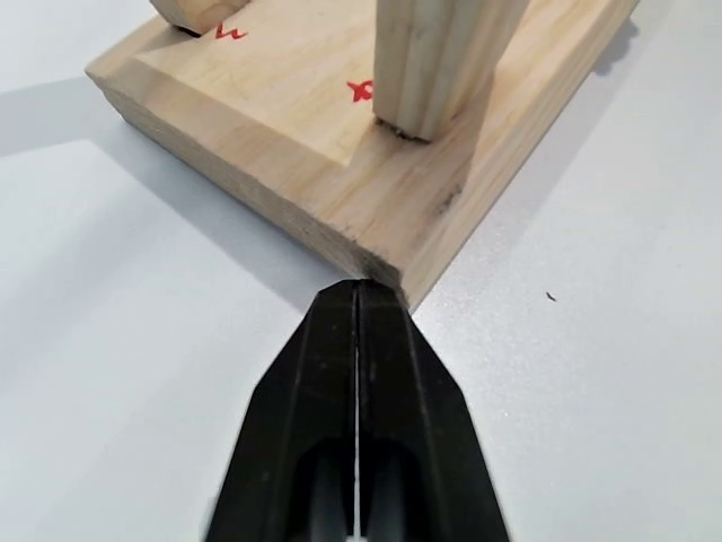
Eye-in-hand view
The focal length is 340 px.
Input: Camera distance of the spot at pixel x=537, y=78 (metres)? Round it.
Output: 0.10 meters.
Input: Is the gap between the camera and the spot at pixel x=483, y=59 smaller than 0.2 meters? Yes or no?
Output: Yes.
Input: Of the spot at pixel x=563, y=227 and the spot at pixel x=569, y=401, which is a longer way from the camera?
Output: The spot at pixel x=563, y=227.
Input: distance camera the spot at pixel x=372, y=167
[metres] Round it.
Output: 0.10 meters.
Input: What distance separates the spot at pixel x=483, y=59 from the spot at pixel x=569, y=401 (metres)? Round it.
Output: 0.10 meters.
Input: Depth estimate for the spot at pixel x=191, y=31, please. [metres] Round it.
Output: 0.14 meters.
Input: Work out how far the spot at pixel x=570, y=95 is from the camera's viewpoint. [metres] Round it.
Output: 0.14 meters.
